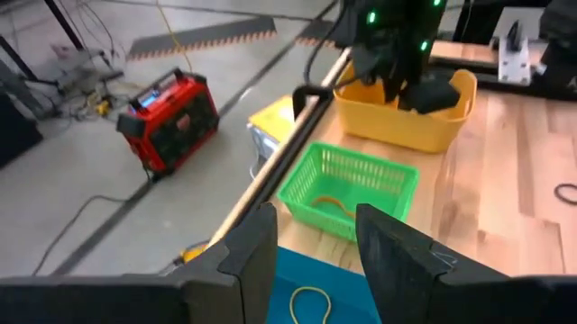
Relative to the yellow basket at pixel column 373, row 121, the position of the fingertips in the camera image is lower.
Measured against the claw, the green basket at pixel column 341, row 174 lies right.
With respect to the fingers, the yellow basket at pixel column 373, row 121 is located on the right.
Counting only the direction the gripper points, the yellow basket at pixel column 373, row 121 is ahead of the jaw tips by 14 inches.
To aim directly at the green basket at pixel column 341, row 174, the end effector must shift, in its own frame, down.
